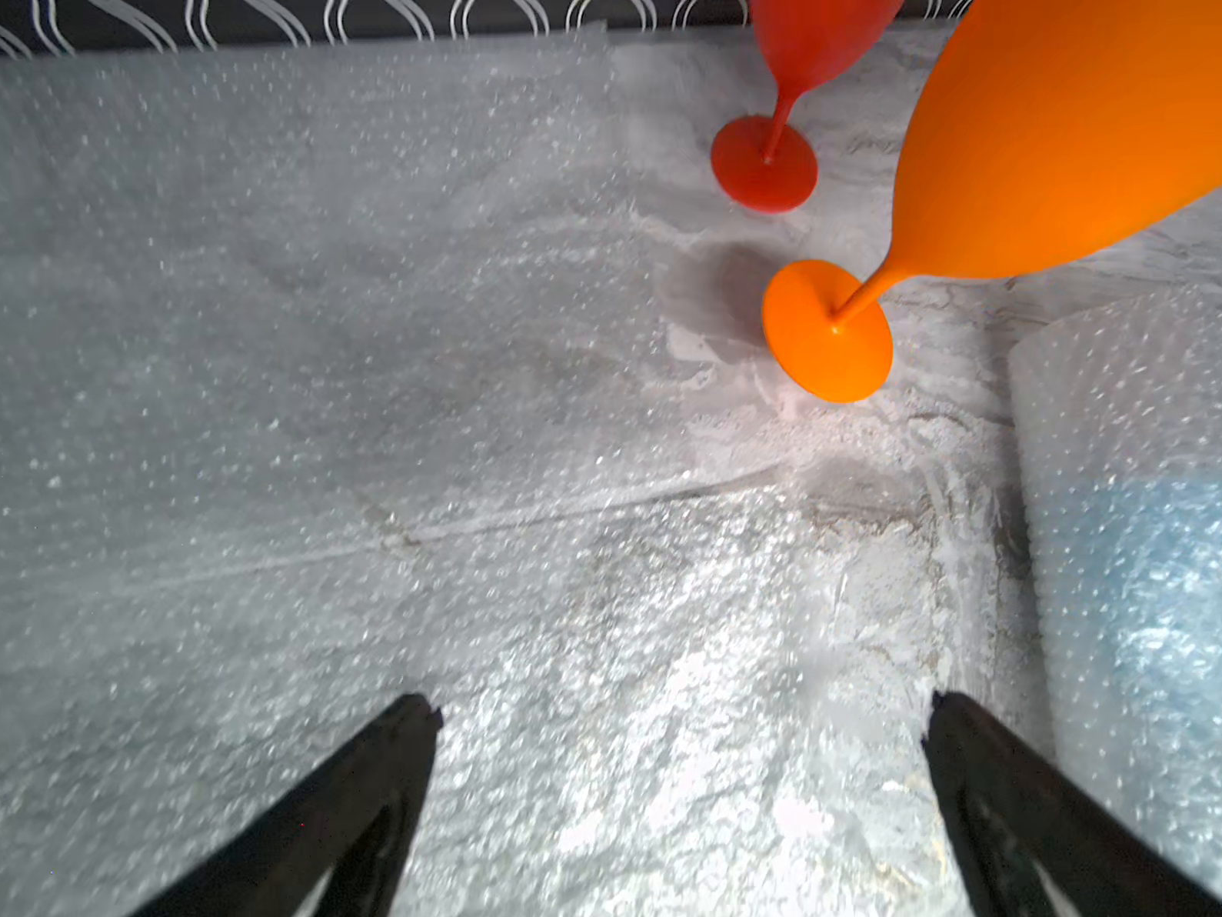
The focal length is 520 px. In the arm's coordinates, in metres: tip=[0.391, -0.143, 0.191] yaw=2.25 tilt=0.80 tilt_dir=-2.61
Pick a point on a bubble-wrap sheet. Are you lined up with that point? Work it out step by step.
Bubble-wrap sheet: pixel (1193, 735)
Where the gripper would land, going straight down: (638, 665)
Offset right in the picture ≈ 0.229 m
Offset up in the picture ≈ -0.025 m
Picture right, in the arm's axes = (cos(yaw), sin(yaw)) = (cos(2.25), sin(2.25)) = (-0.628, 0.778)
Picture up, in the arm's axes = (-sin(yaw), cos(yaw)) = (-0.778, -0.628)
Move = offset right · picture right + offset up · picture up = 0.229 · (-0.628, 0.778) + (-0.025) · (-0.778, -0.628) = (-0.124, 0.194) m
Goal = tip + move = (0.391, -0.143) + (-0.124, 0.194) = (0.267, 0.051) m
Length of the move = √((-0.124)² + 0.194²) = 0.230 m
Lined up (within 0.02 m)? 0.230 ≥ 0.02, so no
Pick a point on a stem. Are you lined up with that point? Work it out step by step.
Stem: pixel (787, 98)
Where the gripper would land, going straight down: (638, 665)
Offset right in the picture ≈ 0.076 m
Offset up in the picture ≈ 0.287 m
Picture right, in the arm's axes = (cos(yaw), sin(yaw)) = (cos(2.25), sin(2.25)) = (-0.628, 0.778)
Picture up, in the arm's axes = (-sin(yaw), cos(yaw)) = (-0.778, -0.628)
Move = offset right · picture right + offset up · picture up = 0.076 · (-0.628, 0.778) + 0.287 · (-0.778, -0.628) = (-0.271, -0.121) m
Goal = tip + move = (0.391, -0.143) + (-0.271, -0.121) = (0.120, -0.264) m
Length of the move = √((-0.271)² + (-0.121)²) = 0.297 m
Lined up (within 0.02 m)? 0.297 ≥ 0.02, so no
